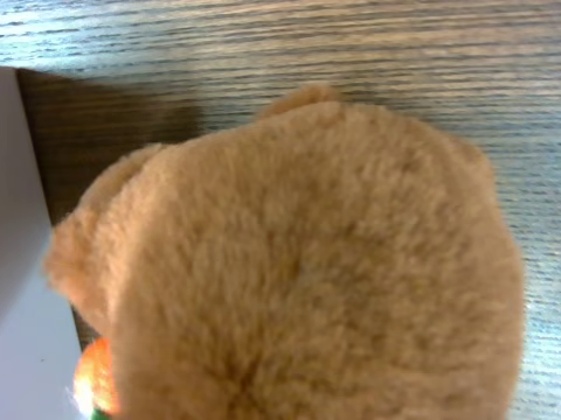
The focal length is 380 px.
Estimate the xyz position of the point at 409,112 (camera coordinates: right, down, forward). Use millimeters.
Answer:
(35, -27, 101)

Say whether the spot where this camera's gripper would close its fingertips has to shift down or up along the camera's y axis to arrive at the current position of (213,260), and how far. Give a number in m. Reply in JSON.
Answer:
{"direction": "up", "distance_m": 0.026}

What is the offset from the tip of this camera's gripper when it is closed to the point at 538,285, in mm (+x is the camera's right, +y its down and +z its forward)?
(73, -12, 14)

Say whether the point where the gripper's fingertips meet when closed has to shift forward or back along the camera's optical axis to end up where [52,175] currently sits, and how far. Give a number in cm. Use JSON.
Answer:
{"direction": "forward", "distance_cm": 2.8}

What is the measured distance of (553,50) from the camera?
0.302 feet

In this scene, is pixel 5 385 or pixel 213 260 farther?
pixel 5 385

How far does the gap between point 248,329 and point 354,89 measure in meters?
0.071

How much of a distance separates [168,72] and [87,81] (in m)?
0.025

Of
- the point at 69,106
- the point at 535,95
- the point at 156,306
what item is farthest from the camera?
the point at 69,106

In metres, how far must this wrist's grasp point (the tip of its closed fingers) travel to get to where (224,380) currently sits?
0.039

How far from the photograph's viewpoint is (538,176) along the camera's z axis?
101mm

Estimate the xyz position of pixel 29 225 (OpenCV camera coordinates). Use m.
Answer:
(-0.076, 0.005, 0.117)

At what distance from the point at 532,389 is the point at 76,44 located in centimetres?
17.6

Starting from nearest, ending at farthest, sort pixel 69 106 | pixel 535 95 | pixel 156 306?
1. pixel 156 306
2. pixel 535 95
3. pixel 69 106

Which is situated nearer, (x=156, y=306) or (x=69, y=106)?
(x=156, y=306)

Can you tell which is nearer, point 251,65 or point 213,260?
point 213,260

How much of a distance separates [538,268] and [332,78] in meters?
0.082

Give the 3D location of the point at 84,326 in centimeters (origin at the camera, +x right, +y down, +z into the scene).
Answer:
(-7.1, 4.2, 13.9)

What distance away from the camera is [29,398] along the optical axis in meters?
0.115

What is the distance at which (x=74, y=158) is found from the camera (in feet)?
0.394

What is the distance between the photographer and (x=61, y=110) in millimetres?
116

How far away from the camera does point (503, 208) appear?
105 mm

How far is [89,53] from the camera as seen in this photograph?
4.34 inches

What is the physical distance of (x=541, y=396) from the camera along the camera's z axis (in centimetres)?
11.9

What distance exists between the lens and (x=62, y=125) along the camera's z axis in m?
0.118

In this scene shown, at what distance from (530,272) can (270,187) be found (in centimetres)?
8.9
